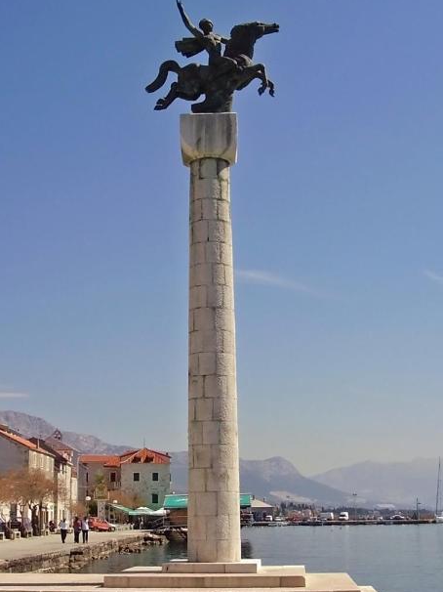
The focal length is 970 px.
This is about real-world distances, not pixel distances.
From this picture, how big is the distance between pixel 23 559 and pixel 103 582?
22024mm

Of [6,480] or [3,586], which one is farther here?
[6,480]

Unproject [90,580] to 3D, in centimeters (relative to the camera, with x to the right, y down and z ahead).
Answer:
(-324, 703, 2372)

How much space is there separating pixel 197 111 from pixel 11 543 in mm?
40423

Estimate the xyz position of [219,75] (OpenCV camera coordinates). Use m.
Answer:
(-0.07, -5.68, 25.01)

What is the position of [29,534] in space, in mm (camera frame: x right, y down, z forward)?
(-14726, 18317, 73660)

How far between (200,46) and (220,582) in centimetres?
1355

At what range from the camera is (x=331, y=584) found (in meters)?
21.7

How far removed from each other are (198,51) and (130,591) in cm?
1380

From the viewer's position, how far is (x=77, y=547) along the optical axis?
5499 cm

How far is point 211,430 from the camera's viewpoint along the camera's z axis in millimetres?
22785

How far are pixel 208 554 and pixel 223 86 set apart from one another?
460 inches

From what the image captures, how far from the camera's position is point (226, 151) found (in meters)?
24.0

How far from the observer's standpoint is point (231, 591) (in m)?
19.9

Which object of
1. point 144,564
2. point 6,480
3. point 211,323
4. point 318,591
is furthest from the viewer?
point 6,480

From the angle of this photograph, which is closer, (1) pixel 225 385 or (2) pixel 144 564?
(1) pixel 225 385

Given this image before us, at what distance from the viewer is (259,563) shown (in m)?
23.0

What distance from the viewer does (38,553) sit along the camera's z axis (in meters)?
46.9

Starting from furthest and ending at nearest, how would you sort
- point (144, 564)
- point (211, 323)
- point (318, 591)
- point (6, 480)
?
1. point (6, 480)
2. point (144, 564)
3. point (211, 323)
4. point (318, 591)

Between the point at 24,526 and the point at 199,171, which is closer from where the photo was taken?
the point at 199,171

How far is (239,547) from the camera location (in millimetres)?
23133

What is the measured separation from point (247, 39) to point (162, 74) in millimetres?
2411

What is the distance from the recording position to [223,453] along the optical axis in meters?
22.8
